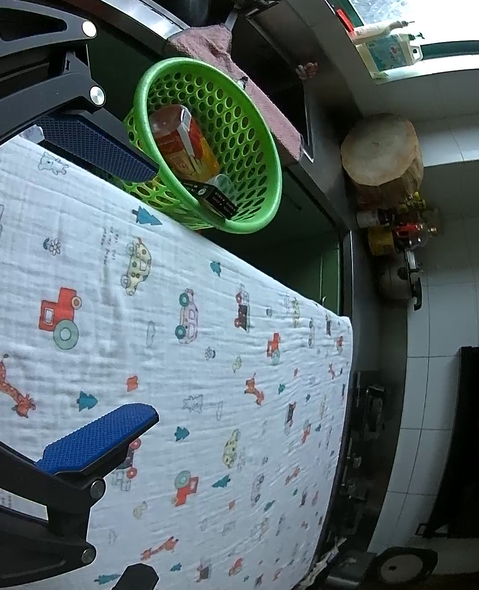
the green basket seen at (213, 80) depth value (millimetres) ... 326
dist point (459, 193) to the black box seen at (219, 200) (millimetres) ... 1147
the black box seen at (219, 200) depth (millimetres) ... 276
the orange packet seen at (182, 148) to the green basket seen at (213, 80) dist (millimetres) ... 135
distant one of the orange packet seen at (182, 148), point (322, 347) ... point (322, 347)
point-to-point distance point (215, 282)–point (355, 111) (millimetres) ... 1002
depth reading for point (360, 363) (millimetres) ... 825
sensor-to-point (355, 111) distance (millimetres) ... 835
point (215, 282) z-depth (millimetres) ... 306
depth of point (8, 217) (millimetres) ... 140
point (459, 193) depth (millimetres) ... 830
